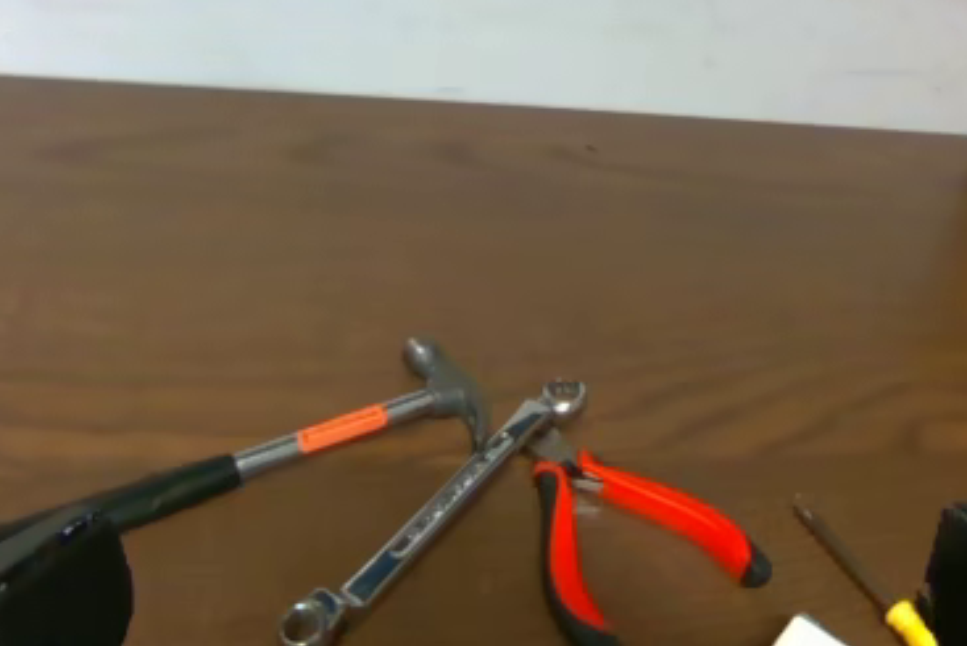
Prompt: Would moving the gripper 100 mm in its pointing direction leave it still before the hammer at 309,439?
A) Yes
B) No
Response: A)

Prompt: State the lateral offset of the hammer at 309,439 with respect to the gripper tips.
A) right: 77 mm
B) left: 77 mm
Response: B)

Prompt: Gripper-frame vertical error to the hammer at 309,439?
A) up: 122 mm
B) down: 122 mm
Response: B)

